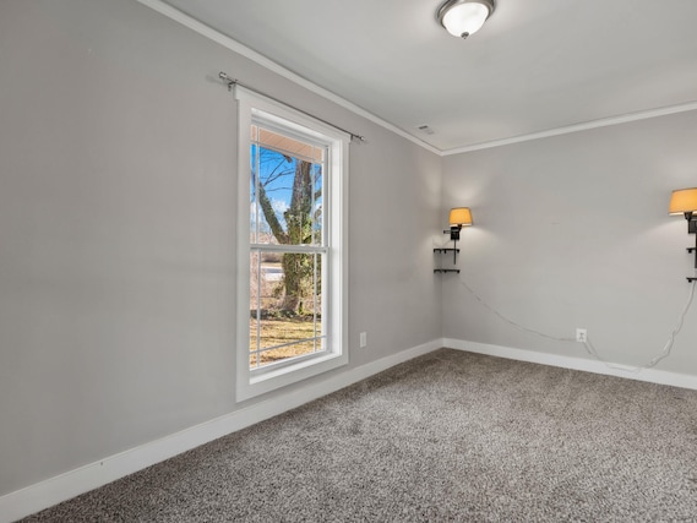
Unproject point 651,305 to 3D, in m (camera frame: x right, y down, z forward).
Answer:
(2.61, 0.38, 3.34)

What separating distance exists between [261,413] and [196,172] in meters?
1.54

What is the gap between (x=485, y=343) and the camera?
4.19 m

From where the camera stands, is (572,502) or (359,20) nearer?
(572,502)

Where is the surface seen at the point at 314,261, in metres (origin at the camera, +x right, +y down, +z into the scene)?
(-0.28, 0.00, 3.01)

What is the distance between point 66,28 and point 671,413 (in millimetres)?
4120

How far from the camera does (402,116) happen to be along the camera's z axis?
3.45 meters

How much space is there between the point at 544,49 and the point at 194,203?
2.32 metres

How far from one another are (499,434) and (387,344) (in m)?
1.44

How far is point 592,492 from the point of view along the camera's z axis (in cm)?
173

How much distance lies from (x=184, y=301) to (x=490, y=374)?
2.73 meters

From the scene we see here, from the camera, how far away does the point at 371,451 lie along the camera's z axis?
6.70ft

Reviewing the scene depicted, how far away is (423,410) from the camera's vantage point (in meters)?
2.60

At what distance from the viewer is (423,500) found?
64.5 inches

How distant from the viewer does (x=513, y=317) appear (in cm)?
402

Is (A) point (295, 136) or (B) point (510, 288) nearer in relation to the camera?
(A) point (295, 136)

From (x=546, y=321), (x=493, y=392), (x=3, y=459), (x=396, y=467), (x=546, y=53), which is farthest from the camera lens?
(x=546, y=321)

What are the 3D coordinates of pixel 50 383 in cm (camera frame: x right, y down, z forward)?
(-125, 52, 153)

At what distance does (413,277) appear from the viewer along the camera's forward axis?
3.99 metres

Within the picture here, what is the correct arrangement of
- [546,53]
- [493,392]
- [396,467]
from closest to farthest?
[396,467] → [546,53] → [493,392]

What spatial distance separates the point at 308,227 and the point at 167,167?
1.23 m

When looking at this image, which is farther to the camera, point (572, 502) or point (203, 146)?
point (203, 146)

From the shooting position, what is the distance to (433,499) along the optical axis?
5.41ft
